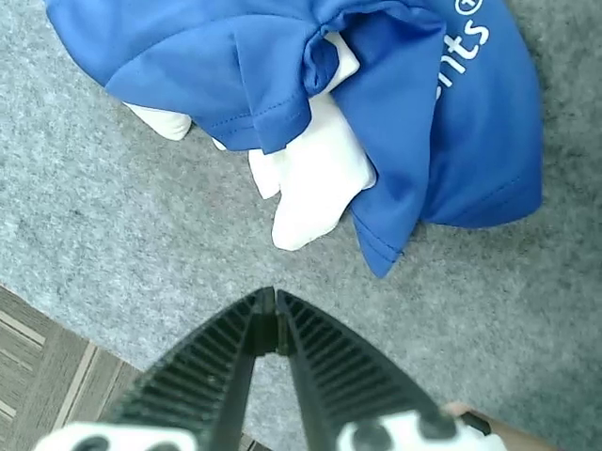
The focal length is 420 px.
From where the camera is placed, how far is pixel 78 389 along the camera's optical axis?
1124mm

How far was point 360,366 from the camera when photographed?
3.71 inches

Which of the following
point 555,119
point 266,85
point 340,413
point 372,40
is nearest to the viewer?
point 340,413

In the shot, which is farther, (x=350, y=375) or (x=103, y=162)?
(x=103, y=162)

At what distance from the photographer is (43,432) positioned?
115.0cm

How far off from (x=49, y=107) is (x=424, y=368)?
296 mm

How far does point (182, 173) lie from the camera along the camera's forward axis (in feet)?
0.897

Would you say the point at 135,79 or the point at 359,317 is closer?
the point at 135,79

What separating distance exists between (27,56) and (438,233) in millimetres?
294

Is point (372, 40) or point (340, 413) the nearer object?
point (340, 413)

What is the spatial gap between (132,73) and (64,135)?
12.8 cm

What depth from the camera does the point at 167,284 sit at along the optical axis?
282mm

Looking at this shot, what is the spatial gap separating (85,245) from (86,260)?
0.010 metres

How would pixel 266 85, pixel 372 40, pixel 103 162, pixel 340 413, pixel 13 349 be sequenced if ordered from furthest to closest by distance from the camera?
1. pixel 13 349
2. pixel 103 162
3. pixel 372 40
4. pixel 266 85
5. pixel 340 413

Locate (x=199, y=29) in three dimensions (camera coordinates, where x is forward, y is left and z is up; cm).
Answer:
(17.3, 4.0, 8.0)

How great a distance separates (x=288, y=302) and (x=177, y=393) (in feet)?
0.154

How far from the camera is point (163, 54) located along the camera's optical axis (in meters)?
0.183

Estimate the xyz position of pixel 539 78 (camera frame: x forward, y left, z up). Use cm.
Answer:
(22.8, -12.9, 7.9)

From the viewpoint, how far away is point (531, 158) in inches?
7.60

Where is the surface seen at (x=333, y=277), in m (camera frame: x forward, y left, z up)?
(0.260, -0.021, -0.031)

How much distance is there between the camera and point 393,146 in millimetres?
198

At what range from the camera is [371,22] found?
18.9 centimetres

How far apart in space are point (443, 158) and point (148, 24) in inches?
5.93
